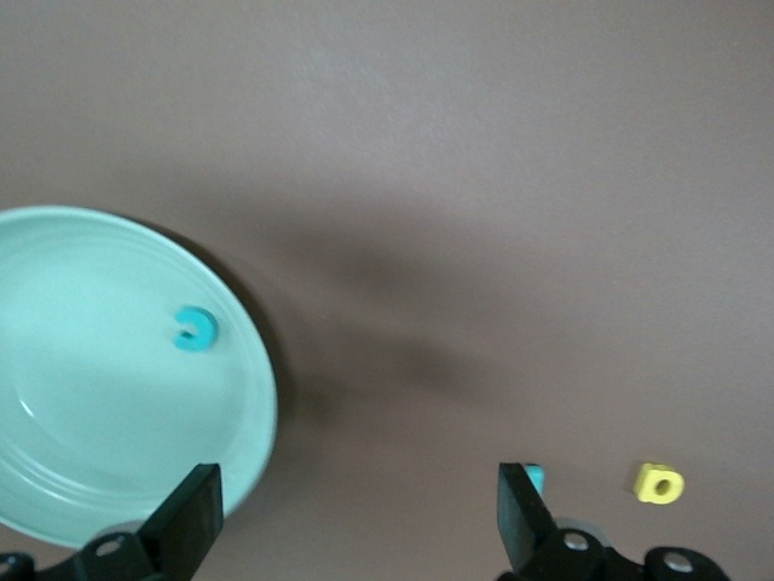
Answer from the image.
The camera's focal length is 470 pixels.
<question>How far must the end effector travel sideways and vertically to aim directly at the green plate at (248, 364)? Tell me briefly.</question>
<answer>Correction is 6.7 centimetres to the left and 1.7 centimetres up.</answer>
<question>How far forward of the tool tip is the green plate at (248, 364), along the tool axis? Tell me briefly.</question>
<answer>The green plate at (248, 364): 9.2 centimetres.</answer>
